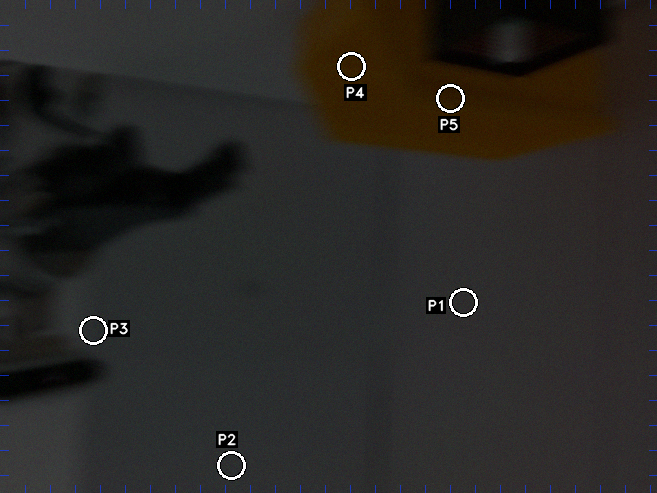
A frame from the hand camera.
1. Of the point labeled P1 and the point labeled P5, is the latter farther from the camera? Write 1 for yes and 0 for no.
0
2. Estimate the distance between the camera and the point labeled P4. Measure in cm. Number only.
53.5
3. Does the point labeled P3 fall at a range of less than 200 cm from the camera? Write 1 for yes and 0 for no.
1
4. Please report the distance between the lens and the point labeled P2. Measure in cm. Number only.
82.3
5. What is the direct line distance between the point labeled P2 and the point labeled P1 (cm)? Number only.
37.3
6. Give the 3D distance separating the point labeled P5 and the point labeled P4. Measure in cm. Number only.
13.6
